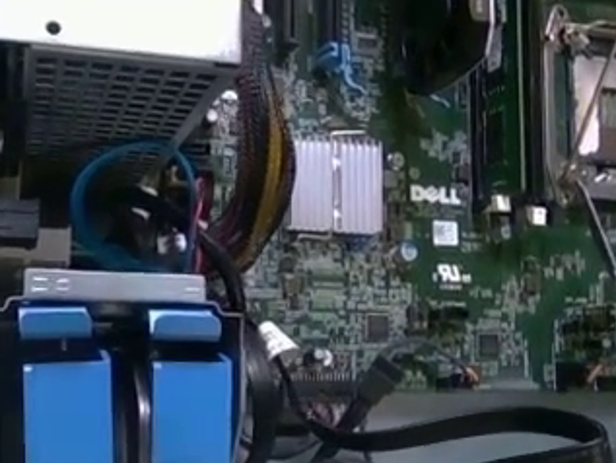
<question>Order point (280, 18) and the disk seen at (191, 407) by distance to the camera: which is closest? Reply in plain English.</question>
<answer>Looks like the disk seen at (191, 407).</answer>
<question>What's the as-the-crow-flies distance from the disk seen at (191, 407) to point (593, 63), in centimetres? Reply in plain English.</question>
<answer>Just about 31.9 cm.</answer>
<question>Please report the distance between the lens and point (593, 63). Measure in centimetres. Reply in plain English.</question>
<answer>42.1 cm or so.</answer>
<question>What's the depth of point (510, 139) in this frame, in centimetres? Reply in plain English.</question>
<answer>I'd estimate 36.8 cm.</answer>
